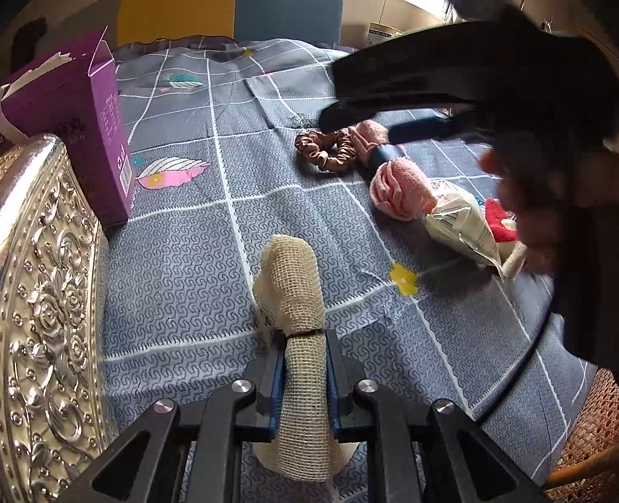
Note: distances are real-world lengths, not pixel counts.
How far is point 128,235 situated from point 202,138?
0.468 ft

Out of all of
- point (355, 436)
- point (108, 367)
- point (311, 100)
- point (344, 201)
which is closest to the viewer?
point (355, 436)

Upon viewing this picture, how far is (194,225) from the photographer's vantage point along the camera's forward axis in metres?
0.170

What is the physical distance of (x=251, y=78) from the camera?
1.209 feet

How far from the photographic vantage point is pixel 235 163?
0.719 ft

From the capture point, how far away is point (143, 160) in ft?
0.670

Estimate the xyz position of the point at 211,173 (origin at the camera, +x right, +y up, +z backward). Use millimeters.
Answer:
(-85, 69, -205)

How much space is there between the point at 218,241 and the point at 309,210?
7.2 cm

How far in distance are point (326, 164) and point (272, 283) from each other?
0.154 meters

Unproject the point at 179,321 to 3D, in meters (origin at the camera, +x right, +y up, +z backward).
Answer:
(-0.073, -0.039, -0.126)

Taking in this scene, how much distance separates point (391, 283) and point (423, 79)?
0.129 metres

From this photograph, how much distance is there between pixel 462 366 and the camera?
0.448 feet

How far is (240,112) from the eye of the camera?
28.7 cm

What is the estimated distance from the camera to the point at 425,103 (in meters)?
0.098

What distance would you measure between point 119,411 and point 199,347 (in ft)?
0.205

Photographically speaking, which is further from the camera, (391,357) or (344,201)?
(344,201)

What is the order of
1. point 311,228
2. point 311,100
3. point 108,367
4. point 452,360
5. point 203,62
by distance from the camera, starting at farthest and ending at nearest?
point 203,62
point 311,100
point 311,228
point 452,360
point 108,367

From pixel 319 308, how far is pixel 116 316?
0.399 ft

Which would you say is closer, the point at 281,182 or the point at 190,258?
the point at 190,258

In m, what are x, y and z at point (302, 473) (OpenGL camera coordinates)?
(-0.002, -0.078, -0.064)

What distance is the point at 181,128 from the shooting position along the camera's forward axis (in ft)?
0.819

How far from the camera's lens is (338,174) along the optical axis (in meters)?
0.233
